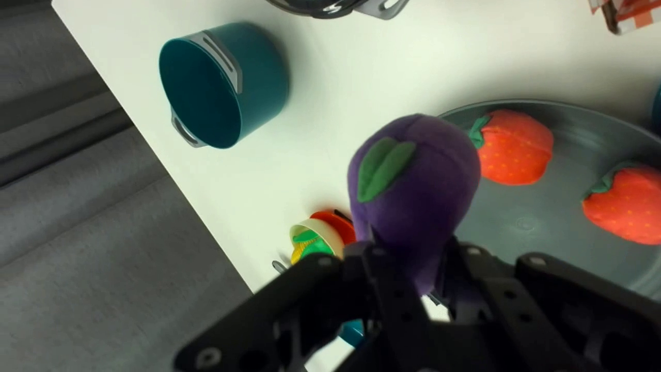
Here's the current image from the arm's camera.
- The surface at (155, 273) to the surface at (18, 97), how far?
A. 16.8cm B. 37.5cm C. 25.1cm D. 56.1cm
- D
- The surface at (177, 201) to the surface at (201, 94), how far?
A. 82.3cm B. 138.8cm
- A
- The surface at (154, 137) to the surface at (281, 299), how far?
A. 62.6cm B. 31.6cm C. 16.0cm
- A
- farther from camera: the surface at (177, 201) than the surface at (281, 299)?
A. No B. Yes
- B
- Let me know the depth of the surface at (154, 137).
A. 30.0cm B. 6.5cm C. 13.9cm D. 64.5cm
- D
- In this picture, how far from the camera is the surface at (201, 94)?
A. 42.6cm B. 29.0cm C. 62.7cm D. 92.2cm
- A
- Which one is closer up, the surface at (18, 97) or the surface at (155, 273)?
A. the surface at (155, 273) B. the surface at (18, 97)
- B
